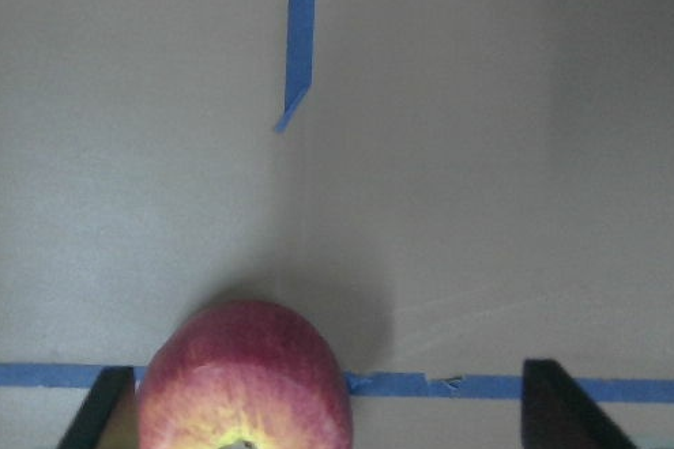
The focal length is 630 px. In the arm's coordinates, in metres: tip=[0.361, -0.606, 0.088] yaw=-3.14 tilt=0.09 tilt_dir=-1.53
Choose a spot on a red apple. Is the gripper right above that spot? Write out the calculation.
Red apple: pixel (245, 396)
Spot straight below the gripper: (310, 292)
Offset right in the image ≈ -0.022 m
Offset up in the image ≈ -0.019 m
Image right, in the arm's axes = (cos(yaw), sin(yaw)) = (cos(-3.14), sin(-3.14)) = (-1.000, -0.002)
Image up, in the arm's axes = (-sin(yaw), cos(yaw)) = (0.002, -1.000)
Move = offset right · image right + offset up · image up = -0.022 · (-1.000, -0.002) + (-0.019) · (0.002, -1.000) = (0.022, 0.019) m
New position = tip + move = (0.361, -0.606) + (0.022, 0.019) = (0.383, -0.587) m
Distance to move = √(0.022² + 0.019²) = 0.029 m
Lined up (within 0.02 m)? 0.029 ≥ 0.02, so no
